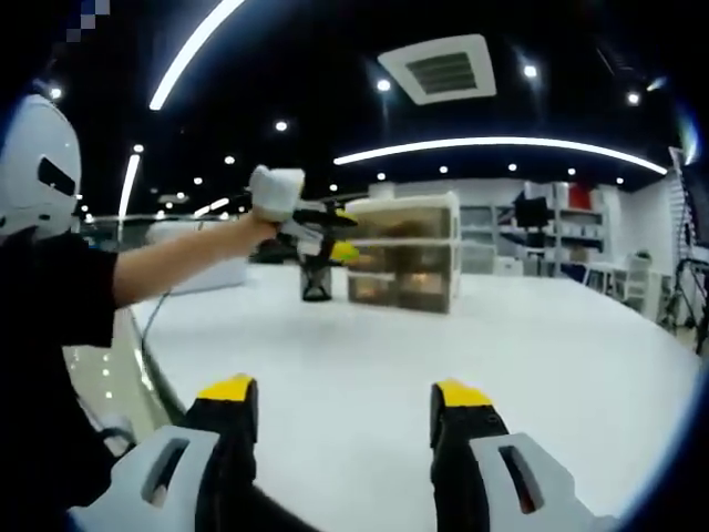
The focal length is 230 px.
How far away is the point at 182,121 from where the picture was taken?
220.7 cm

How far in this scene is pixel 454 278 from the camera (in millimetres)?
432

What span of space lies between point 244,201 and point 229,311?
18.466ft

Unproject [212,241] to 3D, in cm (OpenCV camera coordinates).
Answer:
(-20.9, -5.0, 31.6)

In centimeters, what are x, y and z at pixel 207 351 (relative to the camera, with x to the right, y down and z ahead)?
(-19.7, 11.0, 27.5)

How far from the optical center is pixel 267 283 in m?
0.928

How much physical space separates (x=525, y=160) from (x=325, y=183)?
473.6 centimetres

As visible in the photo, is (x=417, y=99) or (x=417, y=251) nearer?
(x=417, y=251)

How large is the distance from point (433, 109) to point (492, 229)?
2.877 m

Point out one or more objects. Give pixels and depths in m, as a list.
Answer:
- bare white worktop [532,344]: 0.251 m
- dark cup-like holder [316,283]: 0.573 m

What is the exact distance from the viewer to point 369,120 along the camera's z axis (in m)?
2.930

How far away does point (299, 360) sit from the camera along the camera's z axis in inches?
10.67

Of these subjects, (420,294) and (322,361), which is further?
(420,294)

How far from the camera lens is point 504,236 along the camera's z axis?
13.380ft

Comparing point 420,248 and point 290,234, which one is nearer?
point 290,234

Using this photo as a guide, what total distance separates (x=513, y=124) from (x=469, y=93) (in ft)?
4.815

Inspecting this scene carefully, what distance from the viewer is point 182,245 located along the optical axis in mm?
306

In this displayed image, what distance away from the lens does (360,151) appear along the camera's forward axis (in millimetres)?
3966
